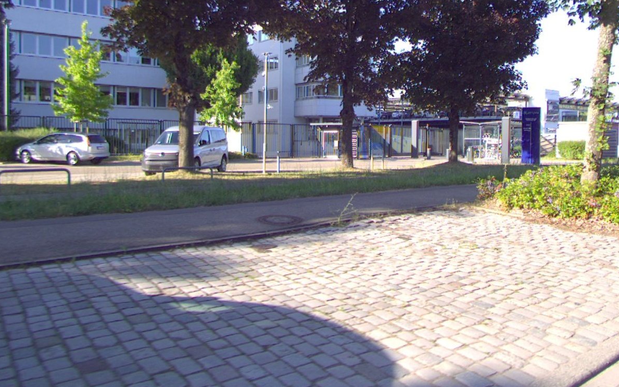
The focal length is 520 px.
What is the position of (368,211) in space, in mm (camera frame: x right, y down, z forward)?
(1076, 312, 9374)

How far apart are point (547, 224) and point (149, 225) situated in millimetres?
6537

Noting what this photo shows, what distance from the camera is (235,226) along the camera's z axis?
7859 mm

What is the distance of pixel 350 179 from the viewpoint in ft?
48.3

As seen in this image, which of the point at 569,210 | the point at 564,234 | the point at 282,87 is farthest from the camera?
the point at 282,87

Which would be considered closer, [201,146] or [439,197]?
[439,197]

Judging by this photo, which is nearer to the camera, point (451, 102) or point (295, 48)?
point (295, 48)

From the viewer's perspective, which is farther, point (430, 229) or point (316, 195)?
point (316, 195)

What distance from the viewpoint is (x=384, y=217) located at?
9107 millimetres

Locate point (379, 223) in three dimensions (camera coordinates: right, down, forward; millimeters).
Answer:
(1161, 477, 8595)

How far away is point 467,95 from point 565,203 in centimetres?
1373

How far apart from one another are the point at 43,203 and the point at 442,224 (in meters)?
6.87

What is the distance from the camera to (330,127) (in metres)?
38.0

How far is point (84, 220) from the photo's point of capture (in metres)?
8.09

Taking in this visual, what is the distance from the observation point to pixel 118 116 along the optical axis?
149ft

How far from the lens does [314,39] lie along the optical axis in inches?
721

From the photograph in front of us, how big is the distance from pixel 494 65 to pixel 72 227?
1891 centimetres

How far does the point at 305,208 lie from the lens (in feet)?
31.2

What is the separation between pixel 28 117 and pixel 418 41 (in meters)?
32.5

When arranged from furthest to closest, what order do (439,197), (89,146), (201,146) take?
(89,146) → (201,146) → (439,197)

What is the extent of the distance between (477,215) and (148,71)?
42.1 meters

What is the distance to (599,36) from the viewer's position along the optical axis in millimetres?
9562

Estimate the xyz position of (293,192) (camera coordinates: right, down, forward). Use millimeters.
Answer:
(-345, -19, 11453)
